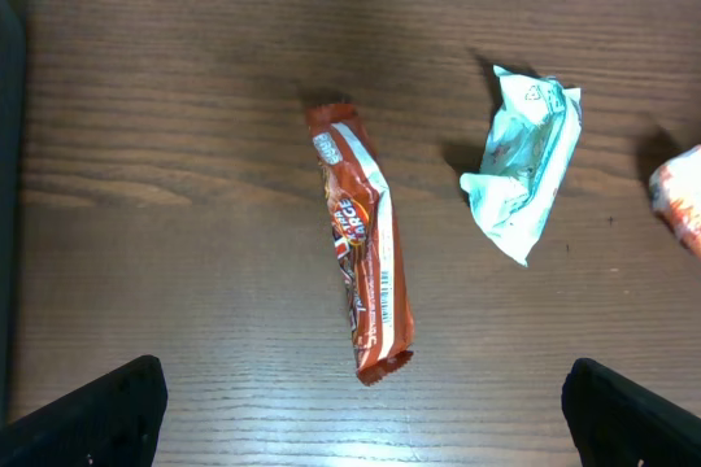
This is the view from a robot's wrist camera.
<question>What is the true length of the brown snack bar at <360, 203>, not its size in pixels?</question>
<answer>167 mm</answer>
<question>From the camera, how far is the brown snack bar at <360, 203>?</question>
<answer>256 mm</answer>
